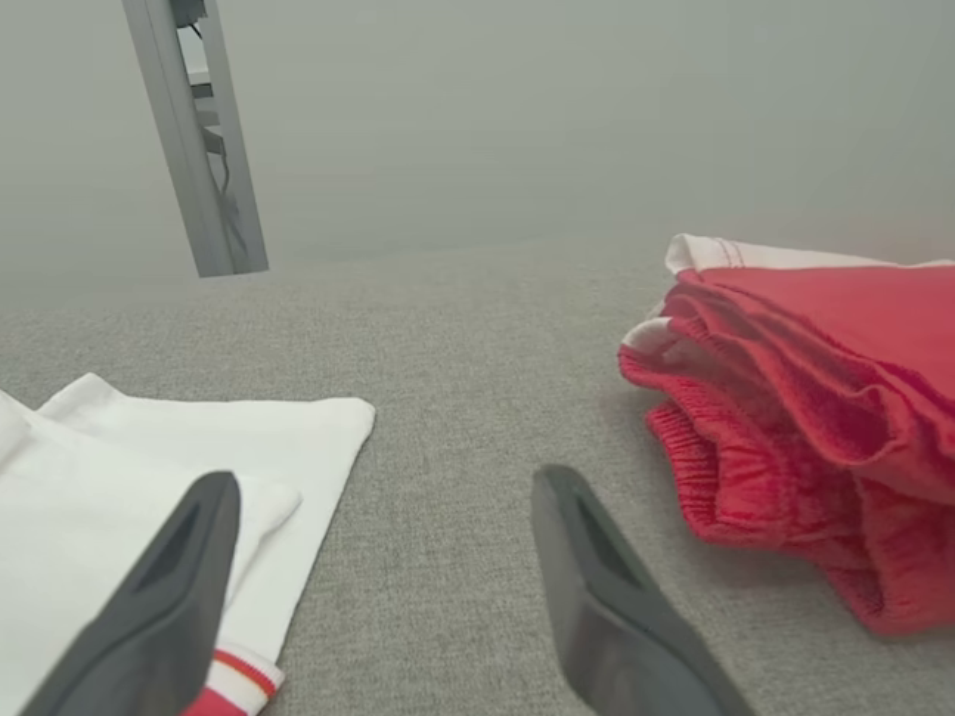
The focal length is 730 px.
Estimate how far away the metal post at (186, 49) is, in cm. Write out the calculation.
Actual size ~ 7.0 cm
Endpoints: (139, 60), (223, 42)
Apparent size = sqrt((223 - 139)**2 + (60 - 42)**2) = 86 px
Distance = focal length * actual size / apparent size = 730 * 7.0 / 86 = 59.4 cm
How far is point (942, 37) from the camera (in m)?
0.59
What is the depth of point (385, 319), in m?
0.33
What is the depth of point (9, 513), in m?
0.22
